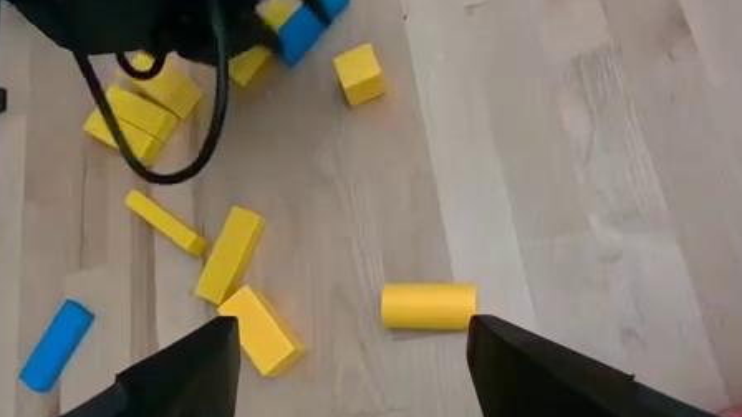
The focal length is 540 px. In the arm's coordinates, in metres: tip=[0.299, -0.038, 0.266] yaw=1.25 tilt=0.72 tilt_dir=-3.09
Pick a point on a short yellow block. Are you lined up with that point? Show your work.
Short yellow block: pixel (274, 348)
Going straight down, the gripper lands at: (447, 391)
Error right in the image ≈ -0.112 m
Error up in the image ≈ 0.028 m
Image right, in the arm's axes = (cos(yaw), sin(yaw)) = (cos(1.25), sin(1.25)) = (0.315, 0.949)
Image up, in the arm's axes = (-sin(yaw), cos(yaw)) = (-0.949, 0.315)
Move = error right × image right + error up × image up = -0.112 × (0.315, 0.949) + 0.028 × (-0.949, 0.315) = (-0.062, -0.097) m
Goal = tip + move = (0.299, -0.038) + (-0.062, -0.097) = (0.237, -0.135) m
Distance to move = √((-0.062)² + (-0.097)²) = 0.115 m
Lined up (within 0.02 m)? 0.115 ≥ 0.02, so no
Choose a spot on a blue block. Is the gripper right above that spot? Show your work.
Blue block: pixel (70, 323)
Going straight down, the gripper lands at: (447, 391)
Error right in the image ≈ -0.296 m
Error up in the image ≈ 0.054 m
Image right, in the arm's axes = (cos(yaw), sin(yaw)) = (cos(1.25), sin(1.25)) = (0.315, 0.949)
Image up, in the arm's axes = (-sin(yaw), cos(yaw)) = (-0.949, 0.315)
Move = error right × image right + error up × image up = -0.296 × (0.315, 0.949) + 0.054 × (-0.949, 0.315) = (-0.144, -0.264) m
Goal = tip + move = (0.299, -0.038) + (-0.144, -0.264) = (0.155, -0.302) m
Distance to move = √((-0.144)² + (-0.264)²) = 0.301 m
Lined up (within 0.02 m)? 0.301 ≥ 0.02, so no
